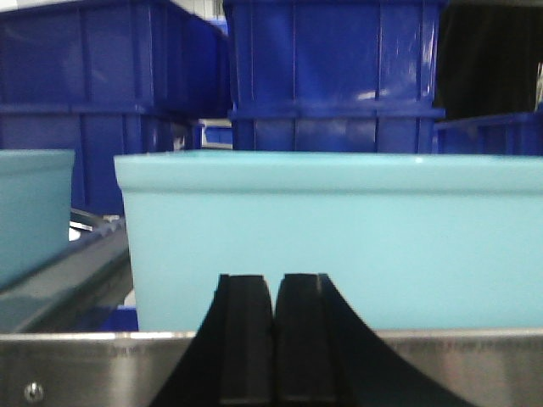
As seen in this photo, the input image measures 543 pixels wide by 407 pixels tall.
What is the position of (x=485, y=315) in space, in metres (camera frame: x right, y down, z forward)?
(0.129, 0.075, 0.254)

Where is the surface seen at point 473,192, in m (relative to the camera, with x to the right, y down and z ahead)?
(0.113, 0.002, 0.237)

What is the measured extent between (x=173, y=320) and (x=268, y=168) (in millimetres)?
109

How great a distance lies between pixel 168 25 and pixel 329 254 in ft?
1.765

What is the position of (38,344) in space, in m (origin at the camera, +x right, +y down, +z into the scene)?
(-0.127, 0.085, 0.231)

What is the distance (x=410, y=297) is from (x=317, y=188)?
0.288ft

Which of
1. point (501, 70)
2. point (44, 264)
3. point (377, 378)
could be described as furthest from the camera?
point (501, 70)

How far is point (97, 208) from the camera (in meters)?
0.649

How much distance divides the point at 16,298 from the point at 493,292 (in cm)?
31.8

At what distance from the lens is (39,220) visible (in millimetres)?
377

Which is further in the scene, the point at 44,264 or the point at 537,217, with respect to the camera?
the point at 44,264

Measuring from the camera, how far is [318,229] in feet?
0.791

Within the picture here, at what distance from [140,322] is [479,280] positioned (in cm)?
20.4

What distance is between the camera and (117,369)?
23.6 centimetres

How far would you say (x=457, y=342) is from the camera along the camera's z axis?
0.244 meters

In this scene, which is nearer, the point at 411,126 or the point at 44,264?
the point at 44,264

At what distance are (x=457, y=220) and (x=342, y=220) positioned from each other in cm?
6.6

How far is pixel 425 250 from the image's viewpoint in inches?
9.62

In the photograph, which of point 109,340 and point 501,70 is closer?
point 109,340

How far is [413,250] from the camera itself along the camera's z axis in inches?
9.62

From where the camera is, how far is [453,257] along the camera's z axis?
24.6cm

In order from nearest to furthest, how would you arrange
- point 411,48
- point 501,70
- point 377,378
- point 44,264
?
1. point 377,378
2. point 44,264
3. point 411,48
4. point 501,70

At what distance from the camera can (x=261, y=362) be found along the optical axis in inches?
3.16
